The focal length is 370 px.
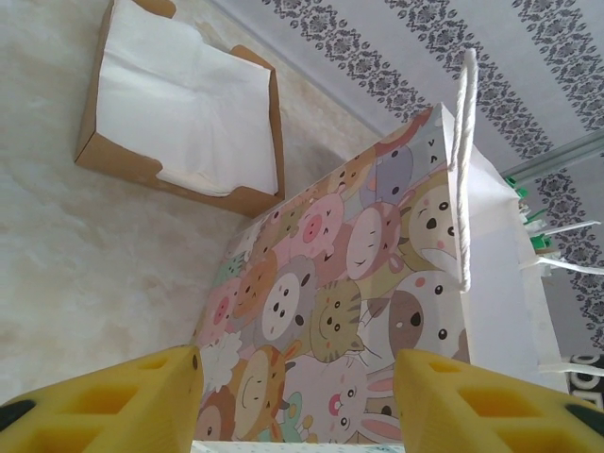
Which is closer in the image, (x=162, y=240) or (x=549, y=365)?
(x=549, y=365)

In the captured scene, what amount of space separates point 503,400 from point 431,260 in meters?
0.12

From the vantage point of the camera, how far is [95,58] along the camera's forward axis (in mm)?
375

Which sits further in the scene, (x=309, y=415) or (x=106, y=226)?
(x=106, y=226)

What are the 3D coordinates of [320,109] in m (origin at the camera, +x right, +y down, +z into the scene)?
(0.044, -0.217, 0.666)

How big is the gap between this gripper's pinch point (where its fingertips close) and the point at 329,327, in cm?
12.4

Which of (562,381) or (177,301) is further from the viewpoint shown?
(177,301)

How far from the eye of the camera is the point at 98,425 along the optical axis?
5.8 cm

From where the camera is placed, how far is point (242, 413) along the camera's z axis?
0.762 feet

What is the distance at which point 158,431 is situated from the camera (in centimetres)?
6.7

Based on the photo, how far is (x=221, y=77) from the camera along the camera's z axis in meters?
0.45

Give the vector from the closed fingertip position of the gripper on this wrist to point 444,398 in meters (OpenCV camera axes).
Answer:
(0.026, -0.004, -0.028)

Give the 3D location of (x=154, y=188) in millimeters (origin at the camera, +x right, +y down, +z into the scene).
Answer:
(-144, -42, 377)

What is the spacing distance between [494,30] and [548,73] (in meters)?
0.16

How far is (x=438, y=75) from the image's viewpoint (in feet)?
2.32

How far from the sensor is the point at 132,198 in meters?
0.36

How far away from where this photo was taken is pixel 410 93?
2.445 ft

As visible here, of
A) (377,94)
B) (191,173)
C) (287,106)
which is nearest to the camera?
(191,173)

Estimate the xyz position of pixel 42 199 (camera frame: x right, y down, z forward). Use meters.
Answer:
(-0.212, -0.025, 0.308)

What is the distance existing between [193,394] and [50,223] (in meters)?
0.29

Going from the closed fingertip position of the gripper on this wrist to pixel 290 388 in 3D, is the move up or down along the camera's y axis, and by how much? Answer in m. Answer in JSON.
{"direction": "down", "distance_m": 0.056}

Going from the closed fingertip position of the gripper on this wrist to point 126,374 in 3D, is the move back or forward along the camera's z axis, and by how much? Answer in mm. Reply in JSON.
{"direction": "back", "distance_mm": 20}

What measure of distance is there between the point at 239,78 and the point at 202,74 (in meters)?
0.05

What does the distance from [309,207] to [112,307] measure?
0.618 feet

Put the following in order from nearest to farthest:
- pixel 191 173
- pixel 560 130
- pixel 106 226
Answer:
pixel 106 226, pixel 191 173, pixel 560 130

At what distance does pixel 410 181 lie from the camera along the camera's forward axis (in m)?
0.23

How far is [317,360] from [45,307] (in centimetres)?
21.9
